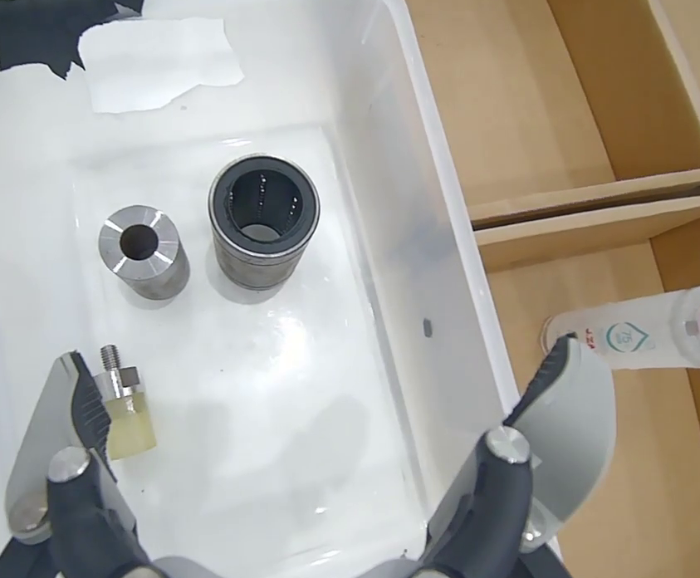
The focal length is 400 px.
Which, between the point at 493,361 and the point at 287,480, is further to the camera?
the point at 287,480

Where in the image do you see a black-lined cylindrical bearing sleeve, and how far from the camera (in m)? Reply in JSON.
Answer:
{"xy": [263, 225], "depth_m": 0.245}

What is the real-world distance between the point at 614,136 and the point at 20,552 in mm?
409

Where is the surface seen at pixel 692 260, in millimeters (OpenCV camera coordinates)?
(245, -21, 300)

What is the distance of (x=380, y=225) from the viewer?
0.806 feet

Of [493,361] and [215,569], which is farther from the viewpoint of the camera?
[215,569]

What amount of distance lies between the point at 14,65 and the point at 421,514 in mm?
315

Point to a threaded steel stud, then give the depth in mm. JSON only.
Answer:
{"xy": [124, 412], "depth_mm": 188}

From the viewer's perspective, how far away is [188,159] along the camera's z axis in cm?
24.6

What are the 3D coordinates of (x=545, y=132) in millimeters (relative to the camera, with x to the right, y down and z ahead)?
(145, -118, 322)

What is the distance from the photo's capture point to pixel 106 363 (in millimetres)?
197

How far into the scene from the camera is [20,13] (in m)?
0.143

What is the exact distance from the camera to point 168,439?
20.9 cm

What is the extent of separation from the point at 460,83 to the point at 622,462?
0.296m

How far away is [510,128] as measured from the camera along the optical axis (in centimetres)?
31.5

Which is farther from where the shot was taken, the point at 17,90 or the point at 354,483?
the point at 354,483

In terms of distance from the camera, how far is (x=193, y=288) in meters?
0.231

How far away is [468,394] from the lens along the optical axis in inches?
7.41

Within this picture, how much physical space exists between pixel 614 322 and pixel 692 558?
0.699 feet
